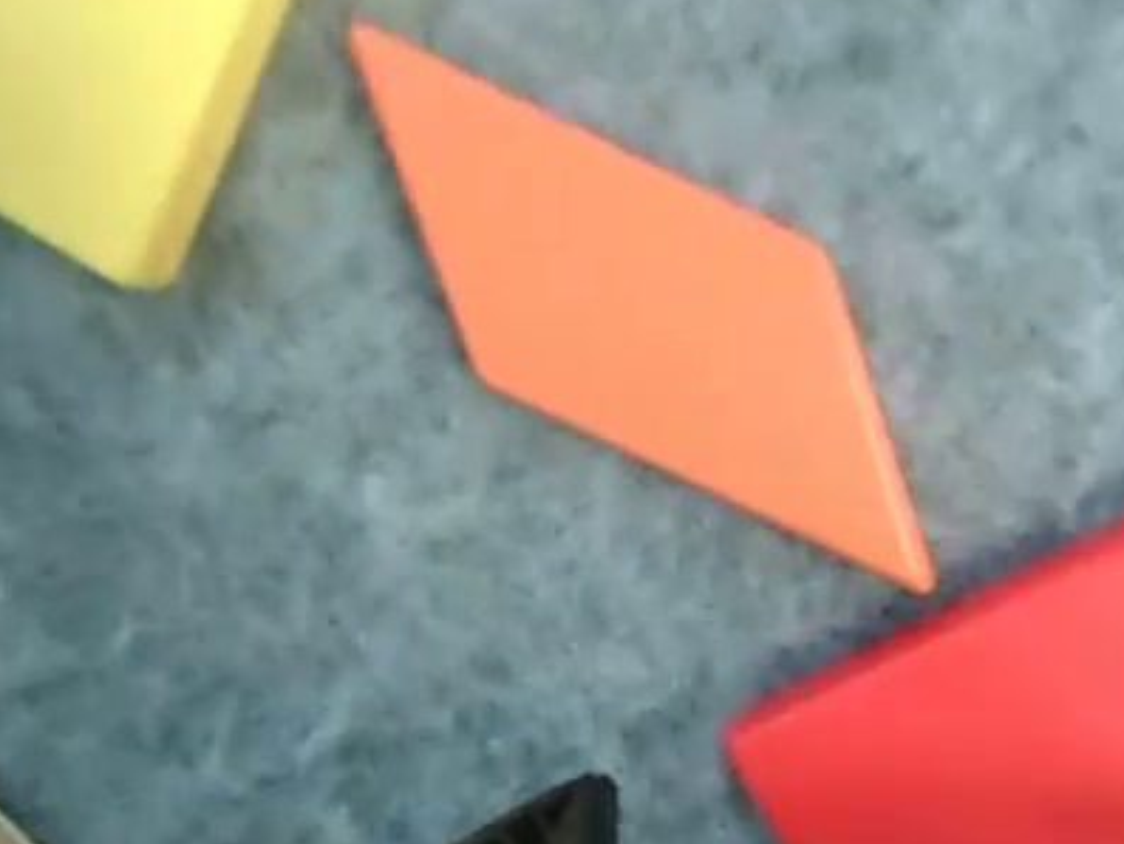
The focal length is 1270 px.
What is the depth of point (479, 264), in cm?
12.2
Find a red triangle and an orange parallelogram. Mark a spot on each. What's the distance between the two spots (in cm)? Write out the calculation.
Red triangle: pixel (1051, 749), depth: about 12.7 cm
Orange parallelogram: pixel (646, 307), depth: about 12.1 cm
Offset in the image plane: about 5.8 cm
Depth offset = 12.7 - 12.1 = 0.6 cm
Distance = sqrt(offset in the image plane^2 + depth offset^2) = sqrt(5.8^2 + 0.6^2) = 5.8 cm
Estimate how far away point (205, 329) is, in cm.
13.6
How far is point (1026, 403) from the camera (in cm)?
12.7
